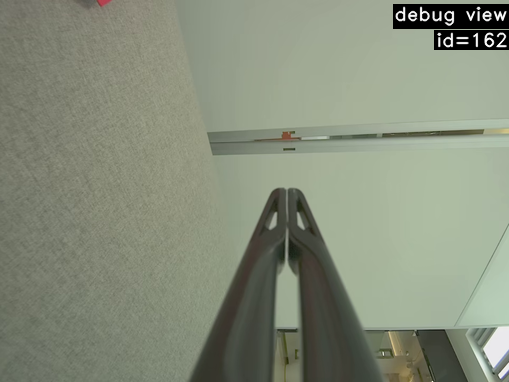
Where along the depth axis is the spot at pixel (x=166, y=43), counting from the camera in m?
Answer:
0.283 metres
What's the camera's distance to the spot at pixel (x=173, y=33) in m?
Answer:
0.302 metres
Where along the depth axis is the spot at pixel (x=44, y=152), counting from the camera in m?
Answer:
0.154 metres
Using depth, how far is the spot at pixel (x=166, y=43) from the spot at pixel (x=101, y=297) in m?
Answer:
0.254 metres
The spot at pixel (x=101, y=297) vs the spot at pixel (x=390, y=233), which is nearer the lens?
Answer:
the spot at pixel (x=101, y=297)
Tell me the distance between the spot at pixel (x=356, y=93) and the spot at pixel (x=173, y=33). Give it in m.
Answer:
0.479 metres
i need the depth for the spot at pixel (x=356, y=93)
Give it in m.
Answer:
0.622 metres
